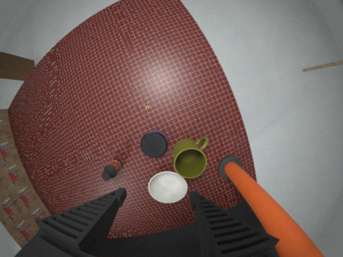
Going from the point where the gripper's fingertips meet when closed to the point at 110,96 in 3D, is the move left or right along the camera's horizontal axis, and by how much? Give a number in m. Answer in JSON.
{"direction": "left", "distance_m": 0.194}

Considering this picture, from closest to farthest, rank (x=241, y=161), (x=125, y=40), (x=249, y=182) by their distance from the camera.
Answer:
(x=249, y=182)
(x=125, y=40)
(x=241, y=161)

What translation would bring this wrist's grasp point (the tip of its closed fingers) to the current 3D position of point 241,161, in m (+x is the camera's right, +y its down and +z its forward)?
(0.276, 0.071, 0.347)

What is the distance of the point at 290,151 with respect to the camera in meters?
1.163

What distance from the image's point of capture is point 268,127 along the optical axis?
1121mm

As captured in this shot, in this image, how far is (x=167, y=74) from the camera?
406 millimetres

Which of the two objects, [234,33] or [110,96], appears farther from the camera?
[234,33]

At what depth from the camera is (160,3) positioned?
36.1 cm

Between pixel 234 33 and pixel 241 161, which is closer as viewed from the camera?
pixel 241 161

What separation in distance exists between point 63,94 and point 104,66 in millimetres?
221

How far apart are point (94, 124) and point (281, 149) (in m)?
1.714

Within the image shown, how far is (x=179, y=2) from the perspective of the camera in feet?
1.181

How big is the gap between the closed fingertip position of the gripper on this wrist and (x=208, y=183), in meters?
0.418

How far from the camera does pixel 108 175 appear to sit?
351 millimetres

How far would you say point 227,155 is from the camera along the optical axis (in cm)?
44.1

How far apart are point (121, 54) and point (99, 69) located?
3.76 inches

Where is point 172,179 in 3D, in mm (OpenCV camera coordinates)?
(3, 182, 453)

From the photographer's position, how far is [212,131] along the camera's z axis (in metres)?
0.432

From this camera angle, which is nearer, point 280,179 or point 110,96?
point 110,96

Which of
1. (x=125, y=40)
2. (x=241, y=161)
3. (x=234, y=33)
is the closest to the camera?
(x=125, y=40)

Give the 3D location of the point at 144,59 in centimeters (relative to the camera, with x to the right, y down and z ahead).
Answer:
(-9.0, -23.1, 39.8)

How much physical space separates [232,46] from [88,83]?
1.241 m

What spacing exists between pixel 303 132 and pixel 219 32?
1581 mm

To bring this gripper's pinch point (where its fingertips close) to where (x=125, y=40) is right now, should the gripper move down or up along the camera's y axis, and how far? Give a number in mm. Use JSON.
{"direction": "up", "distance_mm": 367}

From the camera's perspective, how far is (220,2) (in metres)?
0.927

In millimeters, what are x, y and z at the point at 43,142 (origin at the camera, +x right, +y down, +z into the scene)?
(-632, 67, 441)

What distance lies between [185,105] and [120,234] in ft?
2.304
